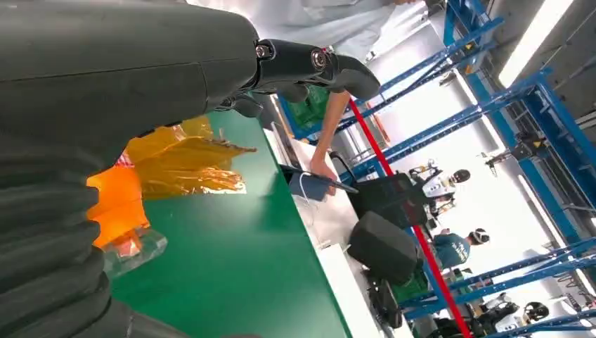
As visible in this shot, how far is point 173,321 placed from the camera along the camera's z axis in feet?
1.159
